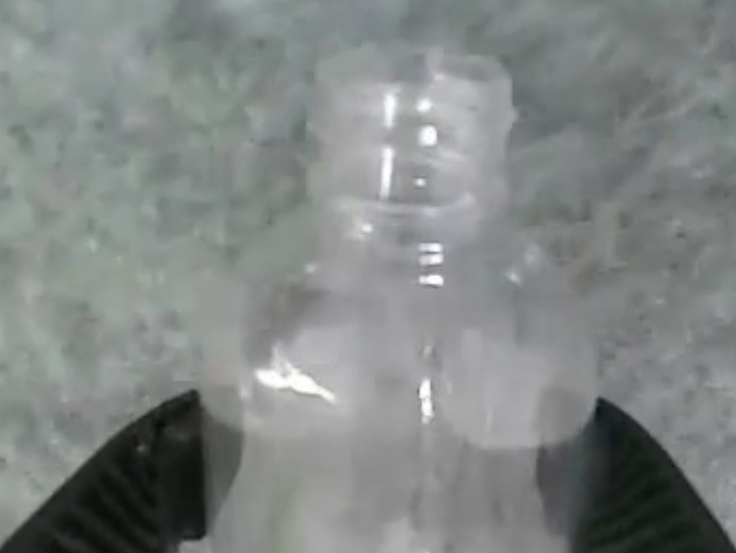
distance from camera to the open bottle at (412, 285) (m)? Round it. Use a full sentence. Looking through the camera, the open bottle at (412, 285) is about 0.11 metres away.
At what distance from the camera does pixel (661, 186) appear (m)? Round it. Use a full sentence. The camera is separated from pixel (661, 186) by 0.12 metres.
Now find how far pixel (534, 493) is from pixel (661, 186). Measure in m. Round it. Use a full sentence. Measured in 3D, the distance from pixel (661, 186) to pixel (534, 493) is 0.04 metres.
